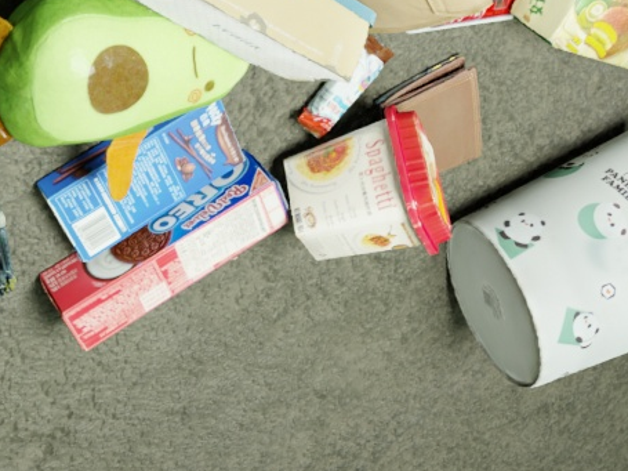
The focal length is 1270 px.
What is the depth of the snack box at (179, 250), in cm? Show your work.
Endpoints: (60, 315), (278, 182)
True size ≈ 21.5 cm
Apparent size = √((278 − 60)² + (315 − 182)²) = 255 px
Depth = focal length × true size / apparent size = 1270 × 21.5 / 255 = 107.1 cm
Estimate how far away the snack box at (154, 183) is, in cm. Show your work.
Endpoints: (59, 225), (229, 121)
True size ≈ 16.1 cm
Apparent size = √((229 − 59)² + (225 − 121)²) = 199 px
Depth = focal length × true size / apparent size = 1270 × 16.1 / 199 = 102.7 cm
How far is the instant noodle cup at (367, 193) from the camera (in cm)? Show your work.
Endpoints: (286, 191), (442, 191)
True size ≈ 13.6 cm
Apparent size = 442 − 286 = 156 px
Depth = focal length × true size / apparent size = 1270 × 13.6 / 156 = 110.7 cm
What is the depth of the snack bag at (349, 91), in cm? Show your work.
Endpoints: (381, 45), (305, 130)
True size ≈ 10.0 cm
Apparent size = √((381 − 305)² + (130 − 45)²) = 114 px
Depth = focal length × true size / apparent size = 1270 × 10.0 / 114 = 111.4 cm
